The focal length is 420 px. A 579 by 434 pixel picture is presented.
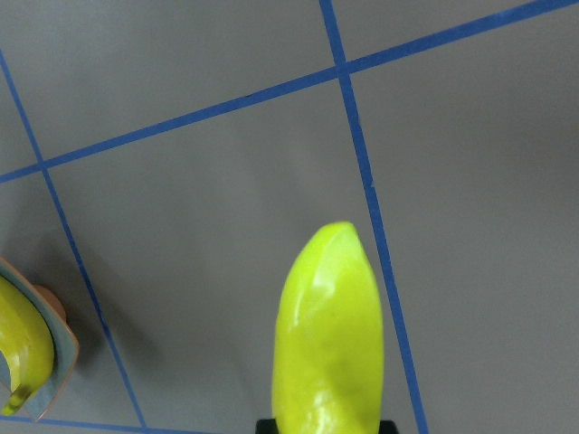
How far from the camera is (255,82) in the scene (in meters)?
0.390

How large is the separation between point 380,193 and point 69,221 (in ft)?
1.317

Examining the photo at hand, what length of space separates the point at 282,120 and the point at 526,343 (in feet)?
0.970

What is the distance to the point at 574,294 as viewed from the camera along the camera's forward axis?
13.42 inches

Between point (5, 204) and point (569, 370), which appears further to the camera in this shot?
point (5, 204)

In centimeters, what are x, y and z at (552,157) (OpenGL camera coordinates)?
(20.1, 4.4, -31.9)

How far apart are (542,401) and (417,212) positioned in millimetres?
207

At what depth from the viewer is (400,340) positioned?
41.2 cm

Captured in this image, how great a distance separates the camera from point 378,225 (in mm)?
386

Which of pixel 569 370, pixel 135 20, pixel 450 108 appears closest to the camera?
pixel 450 108

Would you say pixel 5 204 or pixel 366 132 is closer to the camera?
pixel 366 132

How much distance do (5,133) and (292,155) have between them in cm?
39.5

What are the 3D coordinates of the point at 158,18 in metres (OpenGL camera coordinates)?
(-0.128, 0.193, -0.407)

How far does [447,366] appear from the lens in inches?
15.79

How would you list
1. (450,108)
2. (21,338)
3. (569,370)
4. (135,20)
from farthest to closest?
(21,338), (135,20), (569,370), (450,108)

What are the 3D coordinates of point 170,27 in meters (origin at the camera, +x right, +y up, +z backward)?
(-0.116, 0.183, -0.406)

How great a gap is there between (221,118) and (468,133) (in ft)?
0.747

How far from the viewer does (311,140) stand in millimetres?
386

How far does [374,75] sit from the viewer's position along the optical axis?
349 mm

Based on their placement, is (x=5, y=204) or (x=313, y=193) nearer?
(x=313, y=193)

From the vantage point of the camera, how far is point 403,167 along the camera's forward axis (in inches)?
14.26

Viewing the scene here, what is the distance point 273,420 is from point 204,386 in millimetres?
420

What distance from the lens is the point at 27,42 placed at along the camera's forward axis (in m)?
0.477
